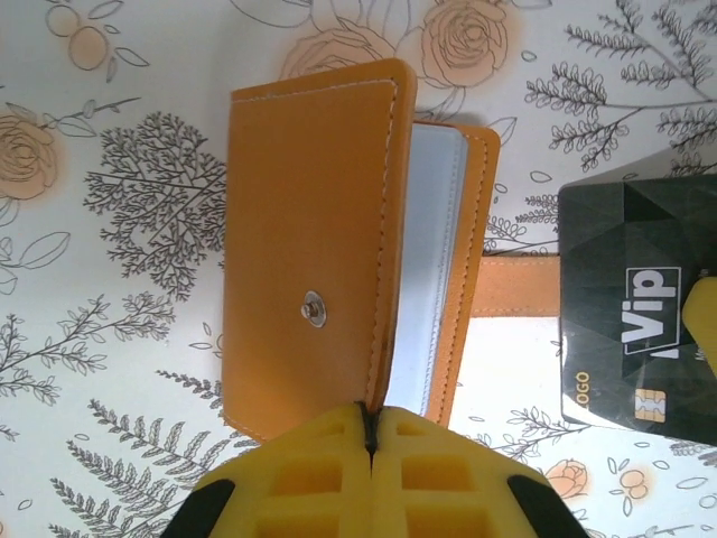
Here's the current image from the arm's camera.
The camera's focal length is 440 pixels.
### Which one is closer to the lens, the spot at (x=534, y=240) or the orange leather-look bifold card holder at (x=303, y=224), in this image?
orange leather-look bifold card holder at (x=303, y=224)

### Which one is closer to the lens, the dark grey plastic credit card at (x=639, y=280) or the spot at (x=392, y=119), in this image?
spot at (x=392, y=119)

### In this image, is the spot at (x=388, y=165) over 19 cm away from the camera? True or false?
false

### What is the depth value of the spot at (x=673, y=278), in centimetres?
13.7

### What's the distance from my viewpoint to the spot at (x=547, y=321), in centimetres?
15.2

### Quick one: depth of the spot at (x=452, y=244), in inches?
5.2

